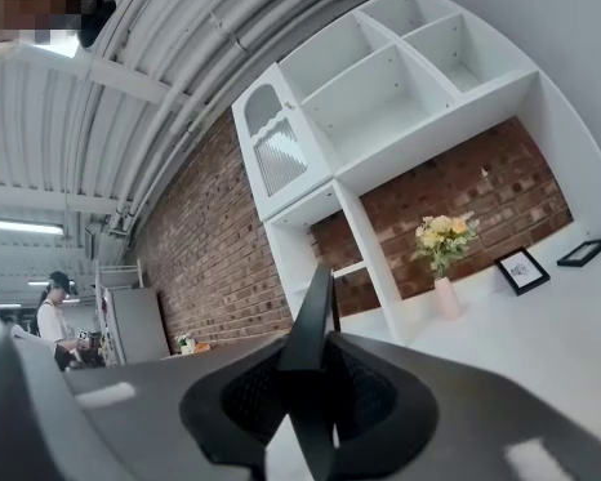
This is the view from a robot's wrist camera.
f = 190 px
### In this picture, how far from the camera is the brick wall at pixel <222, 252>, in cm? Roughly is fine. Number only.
129

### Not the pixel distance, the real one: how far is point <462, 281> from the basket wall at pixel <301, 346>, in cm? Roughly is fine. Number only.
Not in the image

